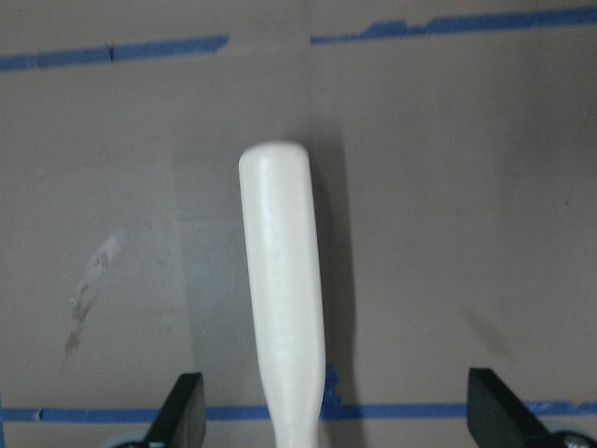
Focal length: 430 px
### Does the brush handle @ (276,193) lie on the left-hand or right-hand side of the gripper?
left

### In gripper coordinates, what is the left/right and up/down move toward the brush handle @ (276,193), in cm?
2.5 centimetres left / 6.5 centimetres up

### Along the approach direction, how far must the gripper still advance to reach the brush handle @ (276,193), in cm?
roughly 8.5 centimetres

